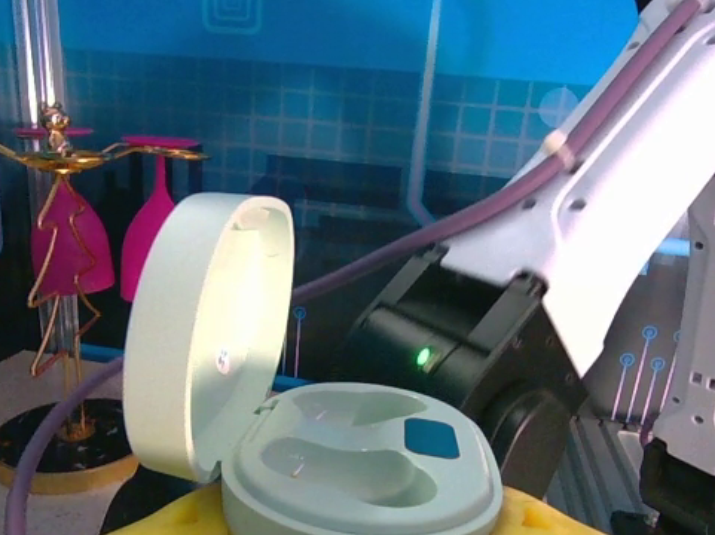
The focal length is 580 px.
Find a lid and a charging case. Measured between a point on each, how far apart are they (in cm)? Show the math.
Lid: pixel (205, 407), depth ≈ 9.3 cm
Charging case: pixel (350, 532), depth ≈ 6.5 cm
Difference in the image plane ≈ 2.5 cm
Depth difference = 9.3 − 6.5 = 2.8 cm
Total distance = √(difference in the image plane² + depth difference²) = √(2.5² + 2.8²) = 3.8 cm
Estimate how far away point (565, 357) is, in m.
0.20
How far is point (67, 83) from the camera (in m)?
0.76
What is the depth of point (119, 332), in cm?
86.5
